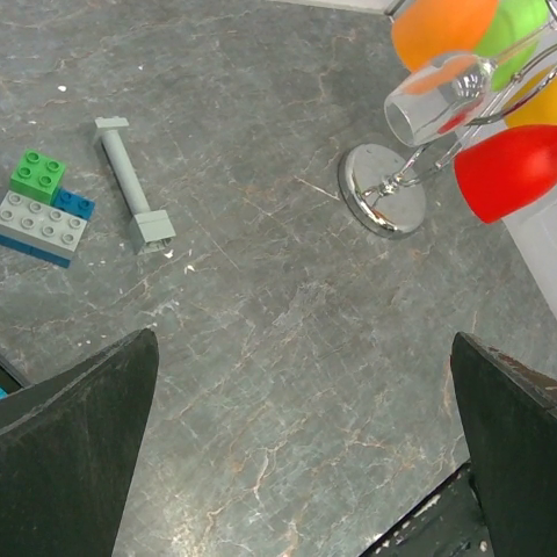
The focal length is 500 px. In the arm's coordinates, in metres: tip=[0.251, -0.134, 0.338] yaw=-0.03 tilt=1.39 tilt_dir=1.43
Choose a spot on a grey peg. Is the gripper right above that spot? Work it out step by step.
Grey peg: at (151, 231)
Where the gripper would land: (103, 465)
Offset right in the image ≈ 0.003 m
Offset up in the image ≈ 0.203 m
Image right, in the arm's axes = (cos(yaw), sin(yaw)) = (cos(-0.03), sin(-0.03)) = (1.000, -0.030)
Image up, in the arm's axes = (-sin(yaw), cos(yaw)) = (0.030, 1.000)
Move = offset right × image right + offset up × image up = 0.003 × (1.000, -0.030) + 0.203 × (0.030, 1.000) = (0.009, 0.203) m
New position = tip + move = (0.251, -0.134) + (0.009, 0.203) = (0.260, 0.069) m
Distance to move = √(0.009² + 0.203²) = 0.203 m
Lined up (within 0.02 m)? 0.203 ≥ 0.02, so no
